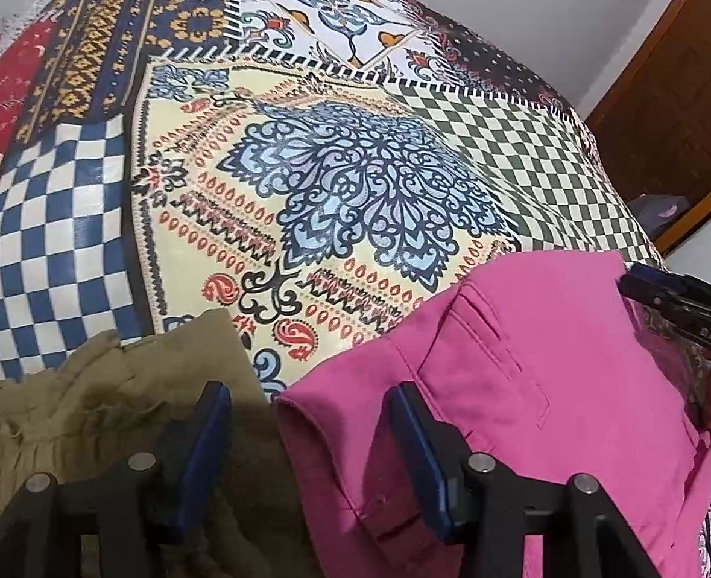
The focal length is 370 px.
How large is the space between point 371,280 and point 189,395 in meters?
0.078

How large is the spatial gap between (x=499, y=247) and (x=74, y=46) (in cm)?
29.2

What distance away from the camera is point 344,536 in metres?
0.091

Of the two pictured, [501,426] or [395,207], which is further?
[395,207]

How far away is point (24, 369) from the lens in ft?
0.384

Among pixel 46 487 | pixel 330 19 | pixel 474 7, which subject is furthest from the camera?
pixel 474 7

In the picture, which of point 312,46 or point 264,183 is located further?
point 312,46

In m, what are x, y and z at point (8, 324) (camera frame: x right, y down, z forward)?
(-0.156, 0.016, 0.113)

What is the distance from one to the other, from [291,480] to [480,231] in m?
0.128

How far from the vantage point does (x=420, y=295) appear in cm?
14.1

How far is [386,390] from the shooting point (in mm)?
116

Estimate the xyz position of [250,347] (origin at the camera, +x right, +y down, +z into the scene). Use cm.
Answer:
(-3.7, 2.1, 12.7)

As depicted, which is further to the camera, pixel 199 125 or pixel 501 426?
pixel 199 125

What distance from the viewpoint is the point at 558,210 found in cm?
27.1

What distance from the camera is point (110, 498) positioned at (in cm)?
5.5

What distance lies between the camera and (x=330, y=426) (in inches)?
4.14

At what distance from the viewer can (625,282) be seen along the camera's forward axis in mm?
234

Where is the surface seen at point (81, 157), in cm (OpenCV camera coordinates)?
(-12.8, -6.4, 13.3)

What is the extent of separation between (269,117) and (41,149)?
12.4 centimetres

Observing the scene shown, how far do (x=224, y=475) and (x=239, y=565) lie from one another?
0.030 metres

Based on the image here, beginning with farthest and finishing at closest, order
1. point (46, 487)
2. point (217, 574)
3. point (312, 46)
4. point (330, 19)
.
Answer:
point (330, 19) → point (312, 46) → point (217, 574) → point (46, 487)

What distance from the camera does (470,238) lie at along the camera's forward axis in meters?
0.157

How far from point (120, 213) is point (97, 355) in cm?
6.6
